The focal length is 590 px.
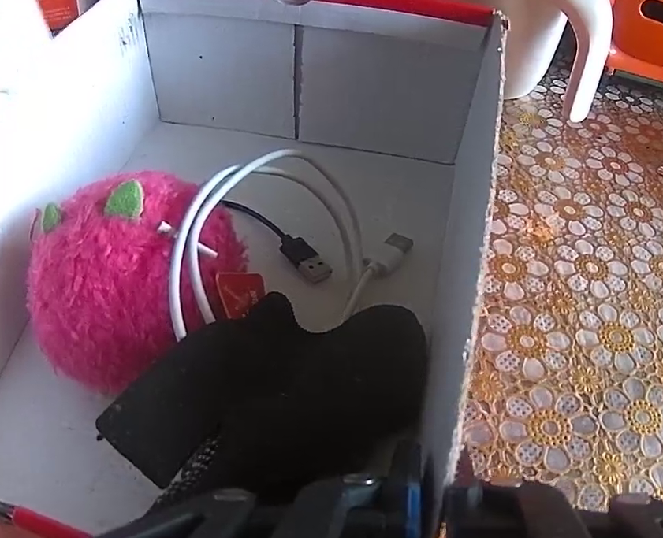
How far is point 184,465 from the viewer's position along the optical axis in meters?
0.18

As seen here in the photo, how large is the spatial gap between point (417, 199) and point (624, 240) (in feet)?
0.42

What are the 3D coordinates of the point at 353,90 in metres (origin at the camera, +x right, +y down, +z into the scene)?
(0.010, -0.101, 0.321)

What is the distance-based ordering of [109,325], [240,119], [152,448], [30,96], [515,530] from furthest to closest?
[240,119]
[30,96]
[109,325]
[152,448]
[515,530]

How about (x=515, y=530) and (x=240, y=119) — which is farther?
(x=240, y=119)

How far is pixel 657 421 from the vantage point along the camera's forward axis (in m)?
0.24

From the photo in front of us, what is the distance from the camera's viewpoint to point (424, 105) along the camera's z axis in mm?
317

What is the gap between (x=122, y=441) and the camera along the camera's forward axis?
0.575 feet

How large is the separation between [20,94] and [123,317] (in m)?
0.12

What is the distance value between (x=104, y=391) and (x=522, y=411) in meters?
0.18

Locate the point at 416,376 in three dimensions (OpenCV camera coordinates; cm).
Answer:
(3.4, 4.3, 23.2)

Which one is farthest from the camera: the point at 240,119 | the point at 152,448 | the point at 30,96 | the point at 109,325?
the point at 240,119

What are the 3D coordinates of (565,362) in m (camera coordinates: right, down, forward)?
(0.113, 0.045, 0.267)

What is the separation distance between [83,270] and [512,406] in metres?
0.19

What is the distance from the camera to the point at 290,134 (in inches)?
14.12

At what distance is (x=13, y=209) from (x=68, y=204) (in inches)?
2.05

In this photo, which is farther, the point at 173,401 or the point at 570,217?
the point at 570,217

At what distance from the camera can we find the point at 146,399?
18.1cm

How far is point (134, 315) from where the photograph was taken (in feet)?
0.69

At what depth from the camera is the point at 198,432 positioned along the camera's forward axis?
0.616ft

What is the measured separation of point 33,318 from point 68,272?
0.03 metres

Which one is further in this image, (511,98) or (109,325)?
(511,98)

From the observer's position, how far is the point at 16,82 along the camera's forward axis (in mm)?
231
